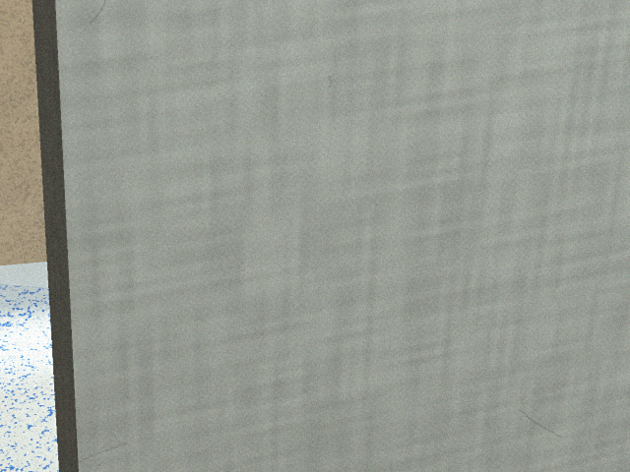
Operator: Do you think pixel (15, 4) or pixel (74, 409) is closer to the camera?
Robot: pixel (74, 409)
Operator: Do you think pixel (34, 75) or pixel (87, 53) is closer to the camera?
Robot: pixel (87, 53)
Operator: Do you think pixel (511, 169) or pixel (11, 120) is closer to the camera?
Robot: pixel (511, 169)
